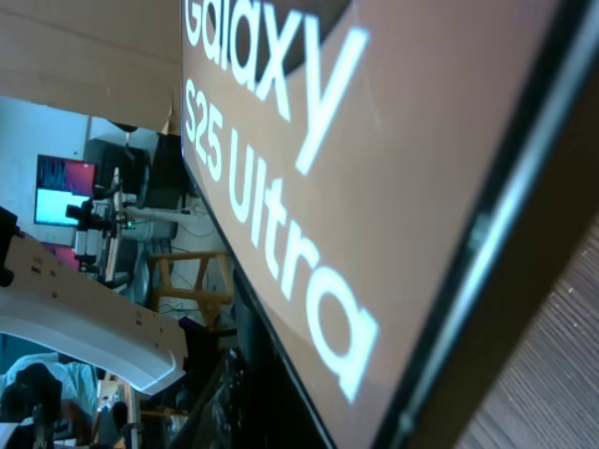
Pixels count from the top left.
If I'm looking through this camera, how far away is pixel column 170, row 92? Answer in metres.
~0.803 m
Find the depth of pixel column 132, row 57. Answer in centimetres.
~74.3 cm
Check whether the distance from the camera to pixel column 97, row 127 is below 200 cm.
no
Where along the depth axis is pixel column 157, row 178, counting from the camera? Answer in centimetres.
~350.4 cm
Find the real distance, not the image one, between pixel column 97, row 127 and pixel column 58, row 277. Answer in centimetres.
~368.9 cm
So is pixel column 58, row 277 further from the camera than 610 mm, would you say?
no
